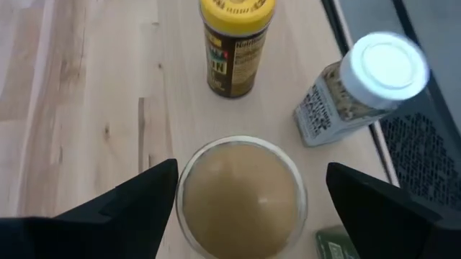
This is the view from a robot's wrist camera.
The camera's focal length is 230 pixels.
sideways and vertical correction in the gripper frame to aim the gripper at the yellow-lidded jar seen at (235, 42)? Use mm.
8 millimetres to the left / 56 millimetres up
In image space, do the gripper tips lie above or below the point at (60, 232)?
above
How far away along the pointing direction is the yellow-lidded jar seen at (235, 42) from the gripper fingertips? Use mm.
roughly 70 millimetres
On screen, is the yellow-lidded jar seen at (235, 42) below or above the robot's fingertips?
above
